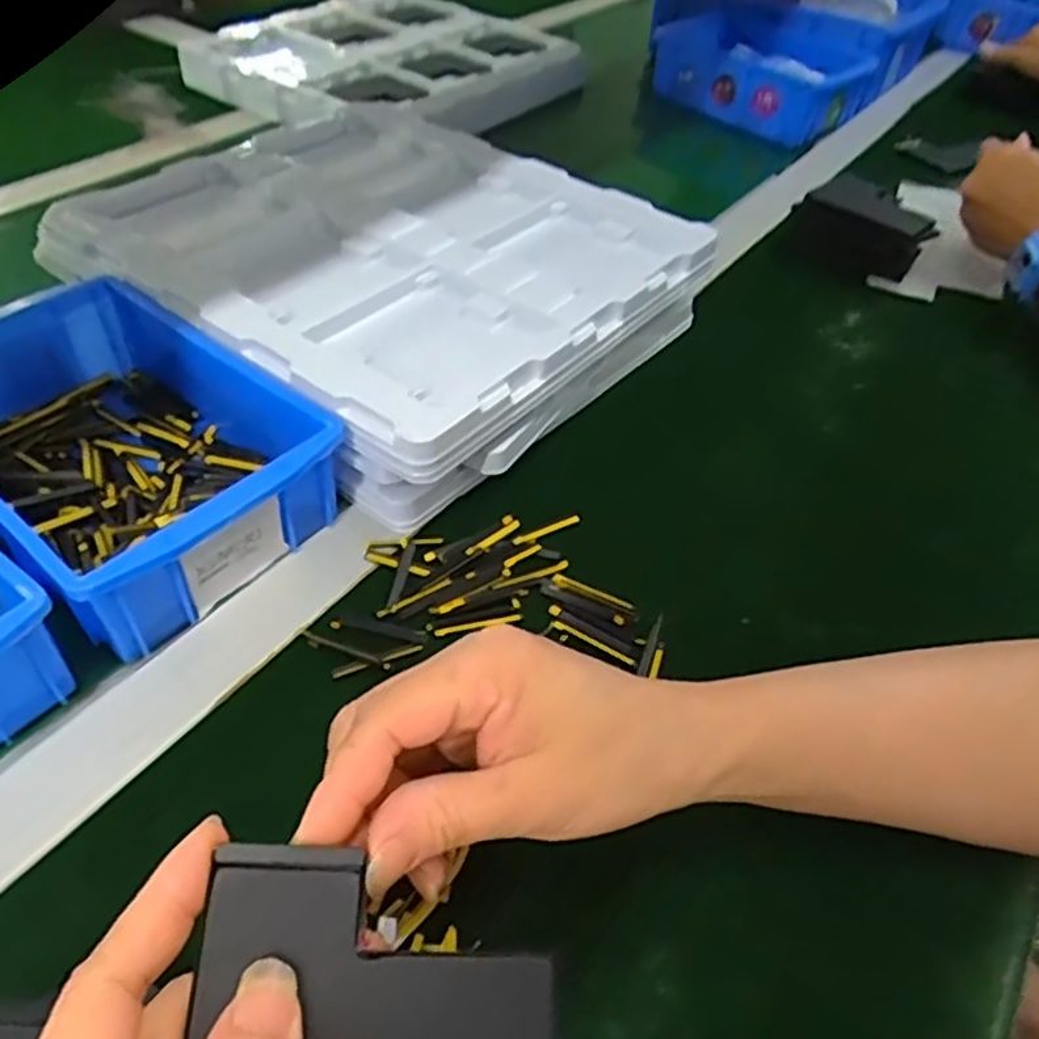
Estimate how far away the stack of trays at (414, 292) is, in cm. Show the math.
Edge pixels: (35, 258), (712, 229)
Real size ≈ 44.5 cm
Size in the image = √((712 - 35)² + (258 - 229)²) = 678 px
Focal length ≈ 790 px
Distance from the camera = focal length · real size / size in the image = 790 · 44.5 / 678 = 51.9 cm
